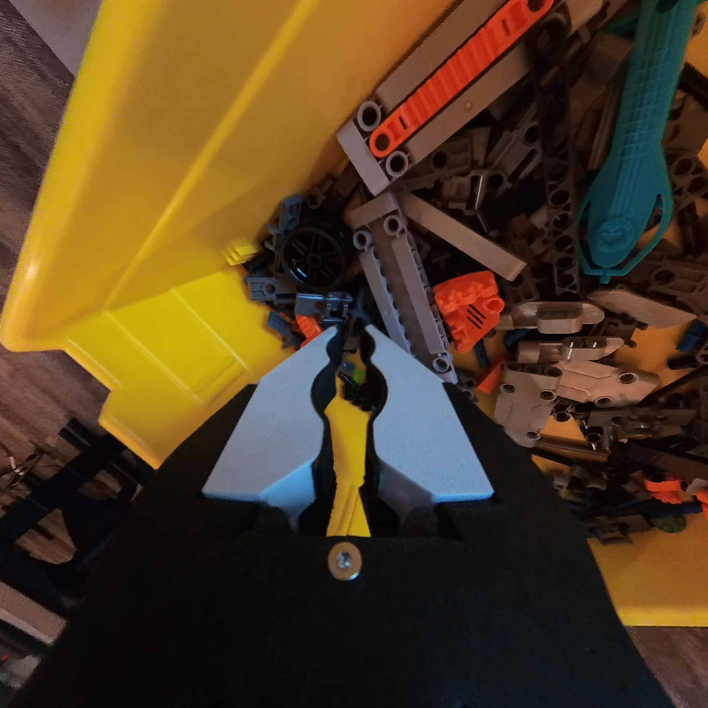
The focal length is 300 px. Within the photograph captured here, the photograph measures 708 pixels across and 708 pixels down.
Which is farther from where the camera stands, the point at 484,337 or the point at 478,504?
the point at 484,337

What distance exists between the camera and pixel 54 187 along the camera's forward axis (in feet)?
0.186

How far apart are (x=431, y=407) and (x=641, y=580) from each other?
0.625ft

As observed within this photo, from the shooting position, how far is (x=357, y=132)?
0.097 metres

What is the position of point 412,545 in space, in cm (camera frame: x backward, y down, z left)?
(-5.2, 3.3, -1.0)

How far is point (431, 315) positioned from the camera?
129 mm

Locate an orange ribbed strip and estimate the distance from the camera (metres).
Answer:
(459, 76), 0.086 metres

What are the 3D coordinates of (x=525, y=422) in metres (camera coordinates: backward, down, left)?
(-0.156, 0.036, -0.090)

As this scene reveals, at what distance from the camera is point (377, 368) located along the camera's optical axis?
10.2cm

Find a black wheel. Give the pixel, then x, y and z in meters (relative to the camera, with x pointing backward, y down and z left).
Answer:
[314,260], at (-0.136, -0.043, 0.018)

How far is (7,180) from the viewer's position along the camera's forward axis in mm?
1036

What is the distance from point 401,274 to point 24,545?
428.8 centimetres

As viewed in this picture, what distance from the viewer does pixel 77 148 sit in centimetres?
5.2

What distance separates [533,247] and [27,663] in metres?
6.035

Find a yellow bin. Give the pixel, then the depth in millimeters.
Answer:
(191,153), 67 millimeters

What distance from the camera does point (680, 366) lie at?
5.17 inches

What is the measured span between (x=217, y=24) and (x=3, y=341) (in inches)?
3.91

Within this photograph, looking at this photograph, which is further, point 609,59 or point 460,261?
point 460,261

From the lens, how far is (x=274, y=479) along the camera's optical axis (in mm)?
67

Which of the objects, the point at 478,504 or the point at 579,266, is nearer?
the point at 478,504
